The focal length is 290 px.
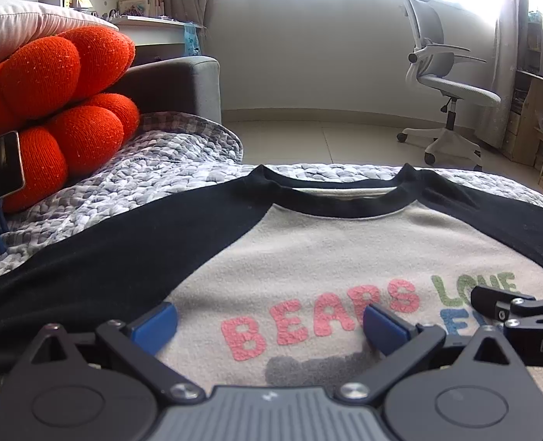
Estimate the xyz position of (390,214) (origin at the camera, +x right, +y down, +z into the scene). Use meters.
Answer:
(0.097, -0.006, 0.224)

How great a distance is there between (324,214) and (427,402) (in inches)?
7.03

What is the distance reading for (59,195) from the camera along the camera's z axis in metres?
0.308

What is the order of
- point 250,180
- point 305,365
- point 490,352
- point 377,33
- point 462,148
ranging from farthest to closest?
point 377,33
point 462,148
point 250,180
point 305,365
point 490,352

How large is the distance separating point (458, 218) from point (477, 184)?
130mm

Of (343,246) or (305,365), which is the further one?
(343,246)

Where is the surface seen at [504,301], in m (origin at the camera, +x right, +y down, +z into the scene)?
(0.136, 0.044, 0.123)

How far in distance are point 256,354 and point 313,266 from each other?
7.1 centimetres

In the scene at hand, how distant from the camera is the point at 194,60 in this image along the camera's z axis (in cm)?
52.4

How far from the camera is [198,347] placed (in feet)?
0.432

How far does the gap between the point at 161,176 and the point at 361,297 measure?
266 millimetres

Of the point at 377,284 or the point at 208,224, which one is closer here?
the point at 377,284

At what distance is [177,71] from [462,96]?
1449 mm

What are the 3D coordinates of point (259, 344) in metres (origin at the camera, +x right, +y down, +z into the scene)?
(-0.006, 0.062, 0.135)

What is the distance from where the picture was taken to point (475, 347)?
6.9 cm

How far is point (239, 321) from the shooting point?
14.6cm

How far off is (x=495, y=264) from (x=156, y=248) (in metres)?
0.255

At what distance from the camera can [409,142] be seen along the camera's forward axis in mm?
1703

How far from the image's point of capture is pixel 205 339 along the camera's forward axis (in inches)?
5.35

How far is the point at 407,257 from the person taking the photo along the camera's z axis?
18.5 centimetres

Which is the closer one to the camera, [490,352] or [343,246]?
[490,352]

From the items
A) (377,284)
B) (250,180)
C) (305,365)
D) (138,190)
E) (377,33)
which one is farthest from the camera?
(377,33)

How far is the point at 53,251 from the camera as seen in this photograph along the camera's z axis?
193mm
